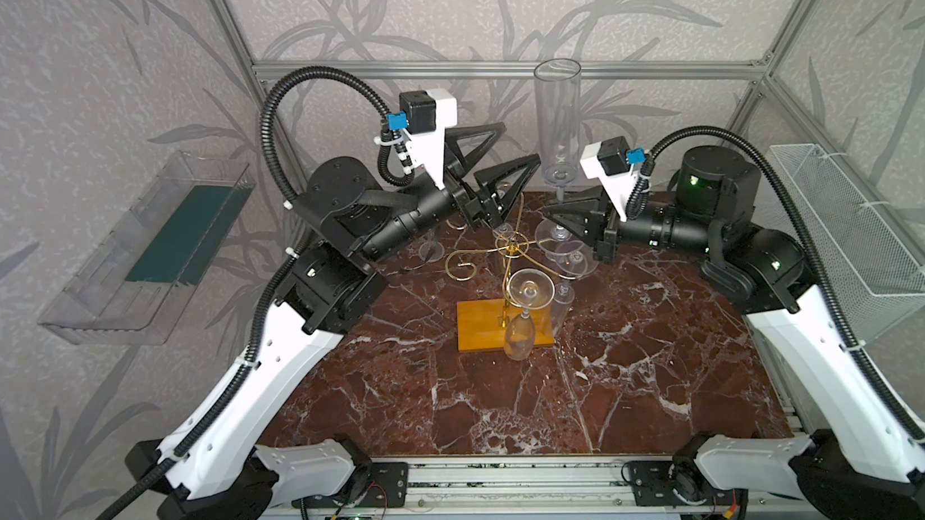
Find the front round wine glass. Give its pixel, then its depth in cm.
(528, 289), 63.2 cm
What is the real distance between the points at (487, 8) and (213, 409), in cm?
84.7
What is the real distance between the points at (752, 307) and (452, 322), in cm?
65.7
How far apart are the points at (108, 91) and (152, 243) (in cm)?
24.5
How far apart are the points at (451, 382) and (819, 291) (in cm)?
67.4
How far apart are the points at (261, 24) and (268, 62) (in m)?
0.08
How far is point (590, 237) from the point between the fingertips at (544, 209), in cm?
7.1
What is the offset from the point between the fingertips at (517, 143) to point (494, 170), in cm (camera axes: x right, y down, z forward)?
-2.7, 3.8, -5.6
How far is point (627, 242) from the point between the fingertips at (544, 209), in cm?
11.3
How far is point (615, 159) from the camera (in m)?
0.43
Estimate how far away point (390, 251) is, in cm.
43.4
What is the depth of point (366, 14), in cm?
89.3
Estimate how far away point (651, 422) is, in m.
0.83
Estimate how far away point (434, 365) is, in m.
0.90
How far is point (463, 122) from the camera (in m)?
1.10
